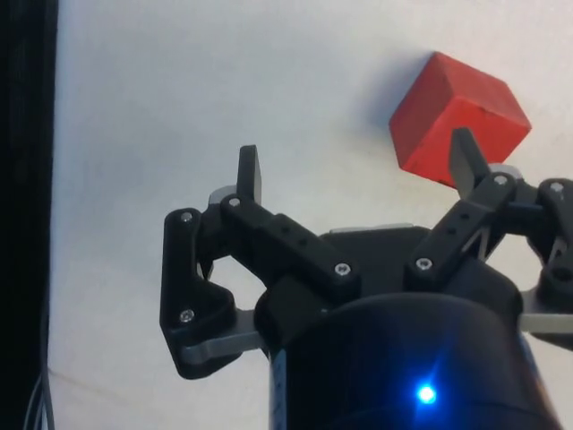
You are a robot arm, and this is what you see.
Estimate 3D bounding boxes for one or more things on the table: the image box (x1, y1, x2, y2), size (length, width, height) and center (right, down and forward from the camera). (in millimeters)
- red cube: [389, 53, 531, 186]; [50, 47, 52]; [92, -53, 304] mm

